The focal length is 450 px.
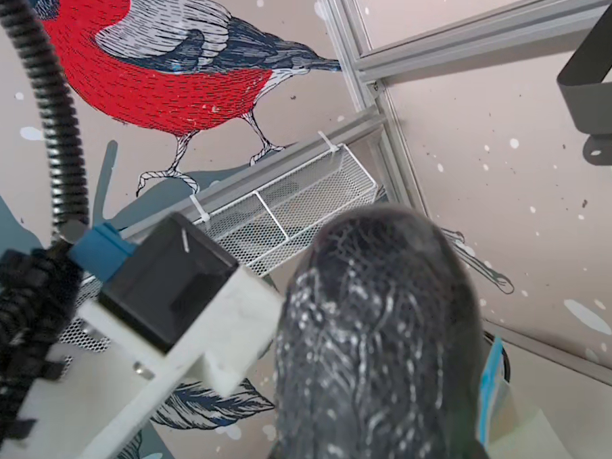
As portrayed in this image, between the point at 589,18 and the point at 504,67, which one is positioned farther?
the point at 504,67

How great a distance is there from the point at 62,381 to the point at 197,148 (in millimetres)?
497

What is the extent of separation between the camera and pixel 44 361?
13.7 centimetres

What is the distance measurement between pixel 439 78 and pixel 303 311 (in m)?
0.561

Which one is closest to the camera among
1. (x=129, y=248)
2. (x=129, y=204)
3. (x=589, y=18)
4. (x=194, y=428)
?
(x=129, y=248)

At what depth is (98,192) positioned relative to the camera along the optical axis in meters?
0.574

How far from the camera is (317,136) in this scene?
621 millimetres

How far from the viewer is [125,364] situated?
0.138 metres

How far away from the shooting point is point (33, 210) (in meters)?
0.551

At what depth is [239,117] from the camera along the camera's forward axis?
627 mm

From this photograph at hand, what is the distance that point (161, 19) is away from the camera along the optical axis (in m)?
0.574

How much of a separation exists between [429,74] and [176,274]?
53.3 cm

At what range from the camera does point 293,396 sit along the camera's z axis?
0.258 feet

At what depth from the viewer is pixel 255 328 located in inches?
5.36

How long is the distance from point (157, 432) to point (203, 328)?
56.8 centimetres

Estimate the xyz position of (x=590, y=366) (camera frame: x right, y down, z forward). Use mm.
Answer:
(375, 169, 557)

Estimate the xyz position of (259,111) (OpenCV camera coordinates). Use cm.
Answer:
(-6.0, -15.3, 63.7)

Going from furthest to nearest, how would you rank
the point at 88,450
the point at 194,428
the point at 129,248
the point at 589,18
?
the point at 194,428, the point at 589,18, the point at 129,248, the point at 88,450

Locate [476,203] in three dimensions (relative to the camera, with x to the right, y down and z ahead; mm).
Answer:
(249, -36, 630)

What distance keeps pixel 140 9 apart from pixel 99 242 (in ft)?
1.656

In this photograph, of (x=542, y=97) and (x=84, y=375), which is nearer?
(x=84, y=375)

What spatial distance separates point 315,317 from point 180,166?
559mm
